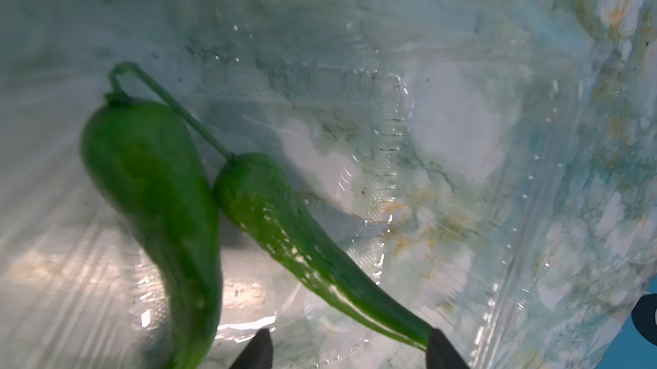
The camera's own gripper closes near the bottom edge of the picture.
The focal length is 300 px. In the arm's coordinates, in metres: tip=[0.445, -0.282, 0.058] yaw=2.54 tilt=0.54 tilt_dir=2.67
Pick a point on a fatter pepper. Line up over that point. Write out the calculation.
Fatter pepper: pixel (153, 202)
Spot straight below the gripper: (294, 271)
Error right in the image ≈ -0.041 m
Error up in the image ≈ 0.049 m
Image right, in the arm's axes = (cos(yaw), sin(yaw)) = (cos(2.54), sin(2.54)) = (-0.824, 0.566)
Image up, in the arm's axes = (-sin(yaw), cos(yaw)) = (-0.566, -0.824)
Move = error right × image right + error up × image up = -0.041 × (-0.824, 0.566) + 0.049 × (-0.566, -0.824) = (0.006, -0.064) m
Goal = tip + move = (0.445, -0.282) + (0.006, -0.064) = (0.451, -0.346) m
Distance to move = √(0.006² + (-0.064)²) = 0.064 m
Already lined up (within 0.02 m)? 0.064 ≥ 0.02, so no
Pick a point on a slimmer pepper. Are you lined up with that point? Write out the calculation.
Slimmer pepper: pixel (295, 249)
Spot straight below the gripper: (294, 271)
Error right in the image ≈ -0.007 m
Error up in the image ≈ 0.026 m
Image right, in the arm's axes = (cos(yaw), sin(yaw)) = (cos(2.54), sin(2.54)) = (-0.824, 0.566)
Image up, in the arm's axes = (-sin(yaw), cos(yaw)) = (-0.566, -0.824)
Move = error right × image right + error up × image up = -0.007 × (-0.824, 0.566) + 0.026 × (-0.566, -0.824) = (-0.009, -0.025) m
Goal = tip + move = (0.445, -0.282) + (-0.009, -0.025) = (0.436, -0.307) m
Distance to move = √((-0.009)² + (-0.025)²) = 0.027 m
Lined up (within 0.02 m)? 0.027 ≥ 0.02, so no
